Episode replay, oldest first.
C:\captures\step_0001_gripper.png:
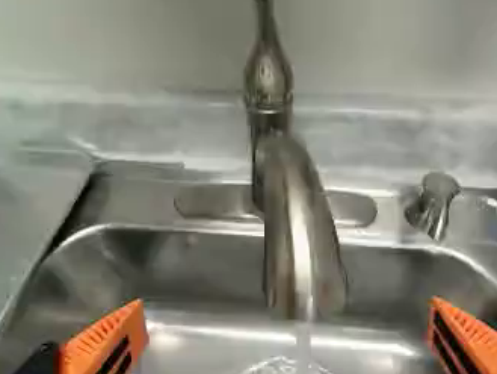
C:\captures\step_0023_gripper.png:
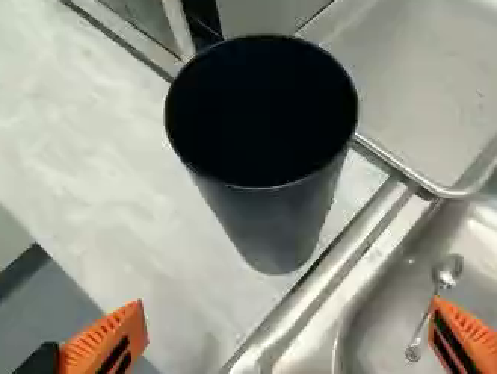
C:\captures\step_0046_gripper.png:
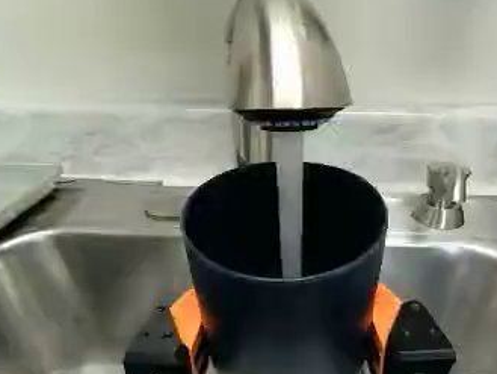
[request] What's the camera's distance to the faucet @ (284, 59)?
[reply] 143 millimeters.
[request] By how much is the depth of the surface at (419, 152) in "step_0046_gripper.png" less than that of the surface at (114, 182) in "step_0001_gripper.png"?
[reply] 99 millimeters.
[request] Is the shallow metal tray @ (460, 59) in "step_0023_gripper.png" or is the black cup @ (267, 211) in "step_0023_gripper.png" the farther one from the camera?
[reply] The shallow metal tray.
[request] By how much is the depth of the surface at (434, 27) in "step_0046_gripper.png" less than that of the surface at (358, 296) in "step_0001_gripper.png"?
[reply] 78 millimeters.
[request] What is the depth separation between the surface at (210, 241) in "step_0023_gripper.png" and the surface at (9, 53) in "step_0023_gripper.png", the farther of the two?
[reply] 127 millimeters.
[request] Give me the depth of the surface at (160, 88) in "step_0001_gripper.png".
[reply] 496 millimeters.
